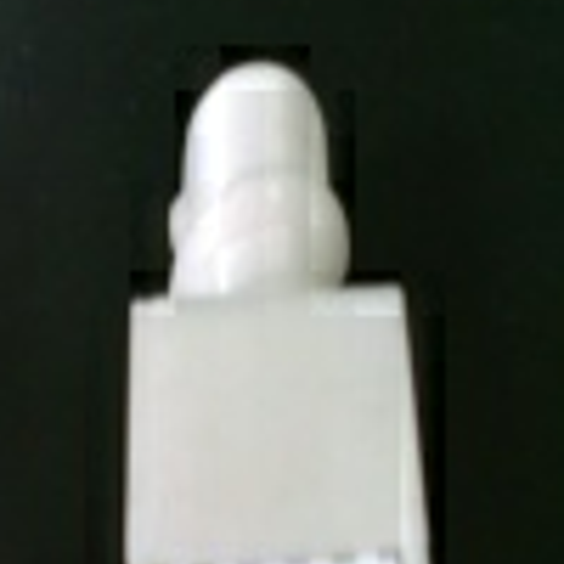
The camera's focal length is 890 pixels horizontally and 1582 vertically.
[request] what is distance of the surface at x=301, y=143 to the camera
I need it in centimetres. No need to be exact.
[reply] About 10 centimetres.
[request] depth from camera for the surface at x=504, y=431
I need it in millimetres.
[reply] About 130 millimetres.
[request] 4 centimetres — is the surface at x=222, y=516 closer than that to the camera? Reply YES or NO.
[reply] NO.
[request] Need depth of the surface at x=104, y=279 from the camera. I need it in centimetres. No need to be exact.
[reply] About 14 centimetres.
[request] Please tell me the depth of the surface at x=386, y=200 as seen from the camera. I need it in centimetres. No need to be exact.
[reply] About 14 centimetres.
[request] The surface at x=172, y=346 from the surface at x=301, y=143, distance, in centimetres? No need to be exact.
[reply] About 2 centimetres.
